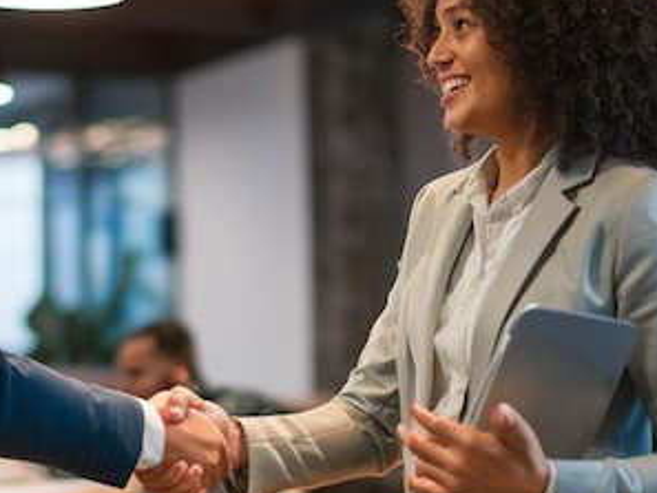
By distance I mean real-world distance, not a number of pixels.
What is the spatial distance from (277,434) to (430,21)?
0.59 m

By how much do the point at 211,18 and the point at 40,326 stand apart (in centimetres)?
233

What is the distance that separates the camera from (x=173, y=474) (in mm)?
2160

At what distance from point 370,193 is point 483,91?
705 cm

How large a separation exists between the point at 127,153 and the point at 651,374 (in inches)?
377

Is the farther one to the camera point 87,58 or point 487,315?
point 87,58

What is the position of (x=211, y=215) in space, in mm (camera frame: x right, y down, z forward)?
(-763, -202, 10598)

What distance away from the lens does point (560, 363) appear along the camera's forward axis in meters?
1.67

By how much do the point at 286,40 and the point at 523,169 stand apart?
24.7 ft

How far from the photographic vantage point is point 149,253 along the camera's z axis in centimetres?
1108

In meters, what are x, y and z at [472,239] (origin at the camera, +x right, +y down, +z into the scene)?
(0.17, -0.01, 2.01)

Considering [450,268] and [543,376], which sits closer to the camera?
[543,376]

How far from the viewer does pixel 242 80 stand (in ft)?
33.2

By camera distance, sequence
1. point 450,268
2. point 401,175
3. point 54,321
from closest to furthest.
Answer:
1. point 450,268
2. point 401,175
3. point 54,321

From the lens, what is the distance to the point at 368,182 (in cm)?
903

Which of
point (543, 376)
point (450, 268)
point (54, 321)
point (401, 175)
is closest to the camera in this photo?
point (543, 376)

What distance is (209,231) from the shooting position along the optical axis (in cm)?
1064

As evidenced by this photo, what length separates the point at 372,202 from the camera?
900 cm

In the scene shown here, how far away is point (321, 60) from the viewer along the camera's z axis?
9.17 metres

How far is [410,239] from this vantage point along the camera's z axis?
2130 mm

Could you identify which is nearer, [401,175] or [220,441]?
[220,441]

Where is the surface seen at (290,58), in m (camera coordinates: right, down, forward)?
(-0.22, -1.08, 9.36)

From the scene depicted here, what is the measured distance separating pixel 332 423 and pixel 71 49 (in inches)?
343
